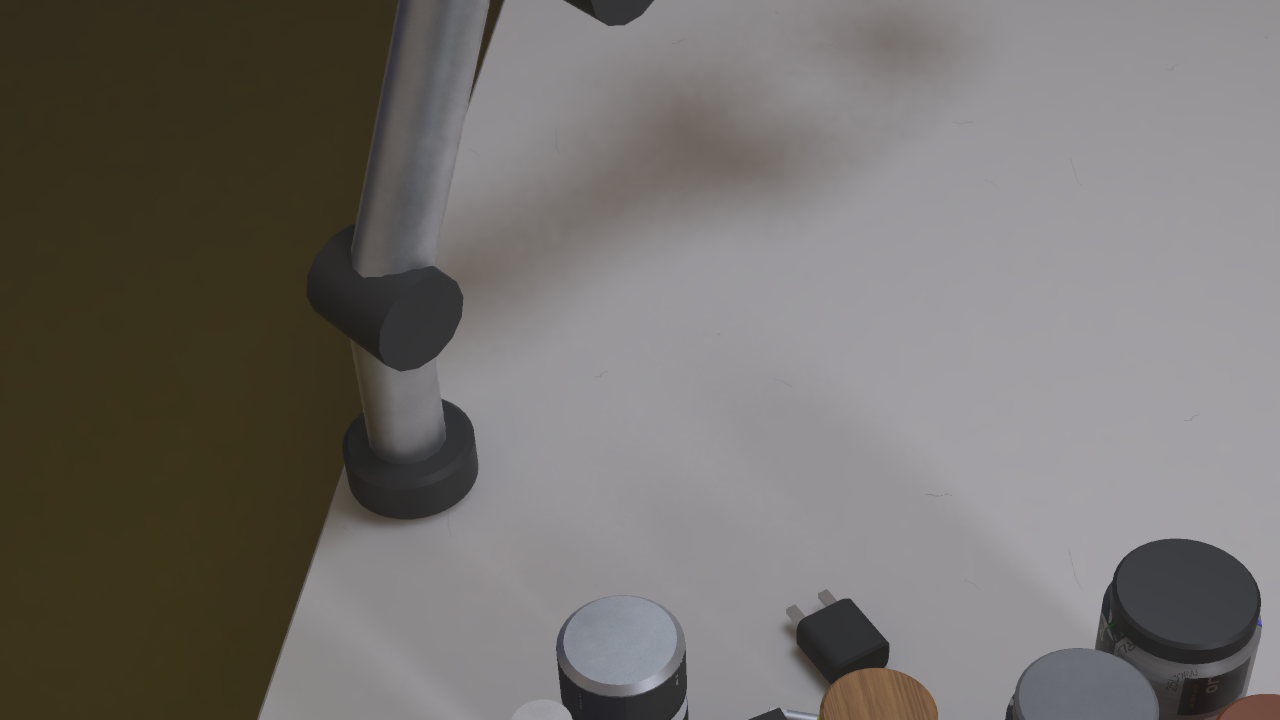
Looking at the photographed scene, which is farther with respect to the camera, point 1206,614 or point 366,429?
point 366,429

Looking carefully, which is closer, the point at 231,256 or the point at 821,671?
the point at 821,671

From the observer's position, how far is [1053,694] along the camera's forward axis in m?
1.024

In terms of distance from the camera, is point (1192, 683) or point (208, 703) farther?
point (208, 703)

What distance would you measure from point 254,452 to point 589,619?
4.635 feet

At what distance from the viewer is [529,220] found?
5.000ft

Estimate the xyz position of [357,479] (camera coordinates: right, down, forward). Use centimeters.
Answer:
(-17.3, 7.3, 130.6)

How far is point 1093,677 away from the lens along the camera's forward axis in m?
1.030

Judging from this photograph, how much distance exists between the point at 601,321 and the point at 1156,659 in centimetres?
51.4

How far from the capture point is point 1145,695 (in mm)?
1021

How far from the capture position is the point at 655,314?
4.743 ft

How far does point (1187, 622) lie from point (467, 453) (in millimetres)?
466

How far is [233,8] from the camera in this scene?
3111 millimetres

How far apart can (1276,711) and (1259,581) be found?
25.1cm

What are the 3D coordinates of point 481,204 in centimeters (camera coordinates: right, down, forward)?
(-11.4, -11.2, 153.9)

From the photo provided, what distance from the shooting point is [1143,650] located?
1052mm

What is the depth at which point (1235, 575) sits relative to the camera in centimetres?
106.4
